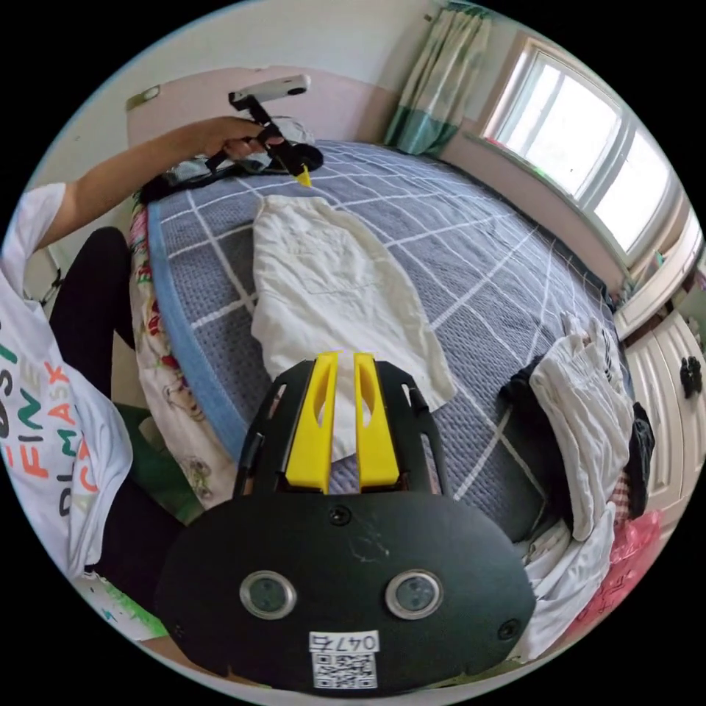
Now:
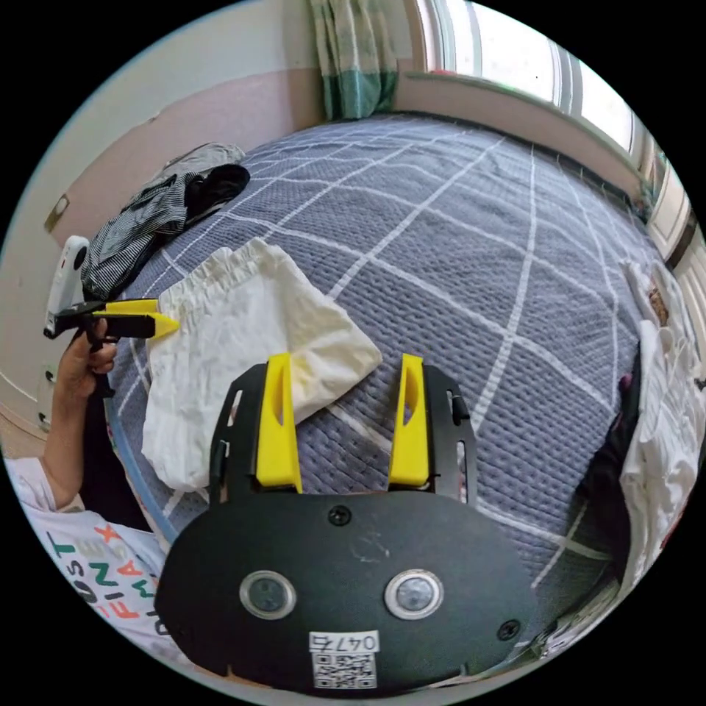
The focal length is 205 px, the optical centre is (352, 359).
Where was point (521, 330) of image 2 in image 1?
[467, 302]
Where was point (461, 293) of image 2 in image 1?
[439, 276]
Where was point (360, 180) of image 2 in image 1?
[399, 202]
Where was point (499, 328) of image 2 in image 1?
[455, 296]
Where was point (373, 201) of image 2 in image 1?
[404, 218]
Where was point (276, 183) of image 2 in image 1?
[342, 178]
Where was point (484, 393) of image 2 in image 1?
[442, 315]
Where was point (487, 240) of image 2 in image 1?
[463, 262]
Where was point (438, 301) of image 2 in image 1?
[427, 275]
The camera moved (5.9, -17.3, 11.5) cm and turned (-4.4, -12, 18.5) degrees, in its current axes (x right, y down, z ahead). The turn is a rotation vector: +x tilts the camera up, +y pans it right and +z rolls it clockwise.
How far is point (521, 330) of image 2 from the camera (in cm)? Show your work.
Match in image 1: (467, 302)
Lens distortion: too large to triangulate
Estimated depth ≈ 16.8 cm
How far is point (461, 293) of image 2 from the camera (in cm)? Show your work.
Match in image 1: (439, 276)
Lens distortion: too large to triangulate
Estimated depth ≈ 19.3 cm
